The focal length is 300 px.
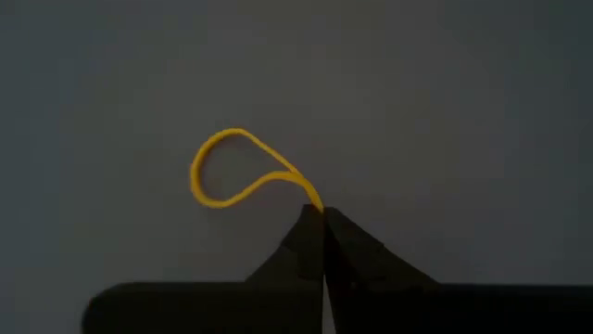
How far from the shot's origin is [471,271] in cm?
13.0

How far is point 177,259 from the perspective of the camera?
0.134 m

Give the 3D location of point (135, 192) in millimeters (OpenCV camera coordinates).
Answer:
(-75, 10, 137)

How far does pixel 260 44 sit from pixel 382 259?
11.4 cm

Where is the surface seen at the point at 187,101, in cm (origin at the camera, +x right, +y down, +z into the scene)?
(-5.2, -3.2, 14.0)

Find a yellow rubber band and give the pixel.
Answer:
(232, 172)

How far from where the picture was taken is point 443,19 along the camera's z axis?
14.0cm

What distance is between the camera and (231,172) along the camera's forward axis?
0.449 ft

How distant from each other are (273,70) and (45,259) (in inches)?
5.34

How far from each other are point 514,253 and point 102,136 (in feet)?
0.637

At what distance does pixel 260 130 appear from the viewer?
138 millimetres

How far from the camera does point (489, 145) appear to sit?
134 mm

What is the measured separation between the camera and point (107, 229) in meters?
0.136

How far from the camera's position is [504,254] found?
5.12 inches

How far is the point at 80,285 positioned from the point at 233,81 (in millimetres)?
116
